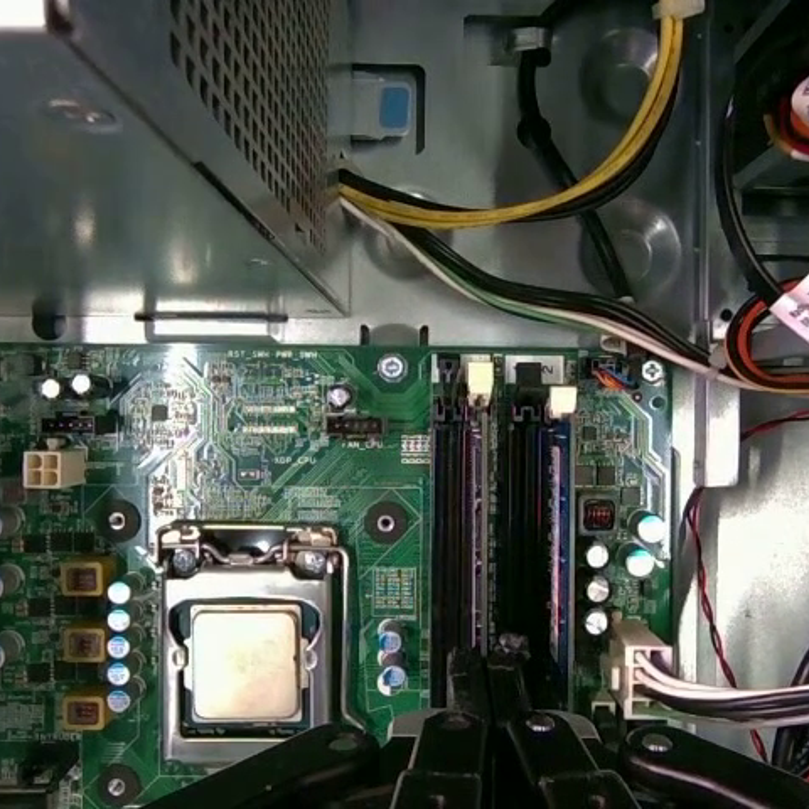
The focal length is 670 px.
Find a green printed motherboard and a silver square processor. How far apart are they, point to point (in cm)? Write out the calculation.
Green printed motherboard: pixel (189, 555), depth ≈ 18.4 cm
Silver square processor: pixel (241, 675), depth ≈ 18.2 cm
Offset across the image ≈ 3.6 cm
Depth offset = 18.4 − 18.2 = 0.2 cm
Total distance = √(offset across the image² + depth offset²) = √(3.6² + 0.2²) = 3.6 cm
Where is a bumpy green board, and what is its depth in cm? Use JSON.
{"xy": [223, 439], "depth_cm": 18.7}
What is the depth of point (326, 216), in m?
0.16
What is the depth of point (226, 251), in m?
0.11
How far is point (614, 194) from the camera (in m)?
0.15
